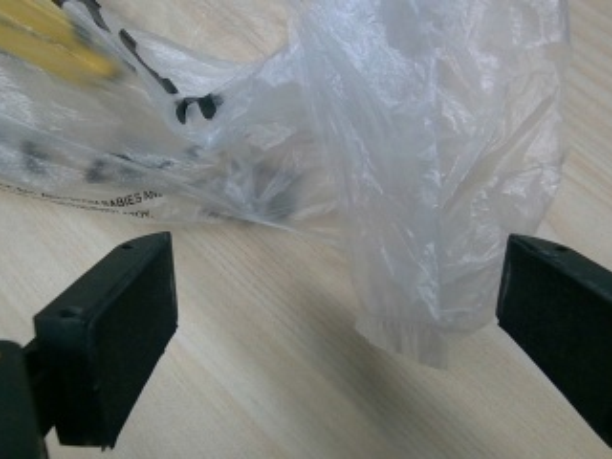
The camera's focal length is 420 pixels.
From this vantage point, how far off is the point at (41, 262)?

I'd estimate 0.160 m.

What is the distance between the camera and the point at (4, 331)?

0.153 m.

Quick one: depth of the point at (205, 194)?

Looks like 0.152 m.

How far do you reckon the point at (205, 194) is from the point at (370, 379)?

My estimate is 0.090 m.

camera to the point at (159, 437) distance pls

Approximately 0.145 m.

